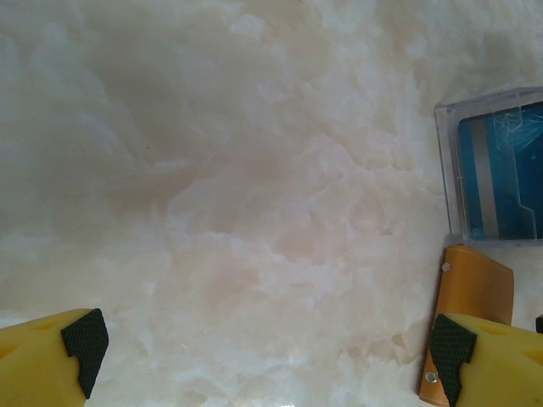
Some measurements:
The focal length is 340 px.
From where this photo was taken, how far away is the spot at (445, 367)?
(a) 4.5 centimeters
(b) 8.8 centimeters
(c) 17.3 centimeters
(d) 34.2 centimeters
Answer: (b) 8.8 centimeters
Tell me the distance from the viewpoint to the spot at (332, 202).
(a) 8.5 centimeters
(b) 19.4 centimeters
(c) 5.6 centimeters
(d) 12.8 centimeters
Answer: (b) 19.4 centimeters
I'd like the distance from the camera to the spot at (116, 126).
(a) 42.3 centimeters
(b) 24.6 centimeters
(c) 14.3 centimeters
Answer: (c) 14.3 centimeters
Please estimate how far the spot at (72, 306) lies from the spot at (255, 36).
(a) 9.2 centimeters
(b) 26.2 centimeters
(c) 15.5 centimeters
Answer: (c) 15.5 centimeters
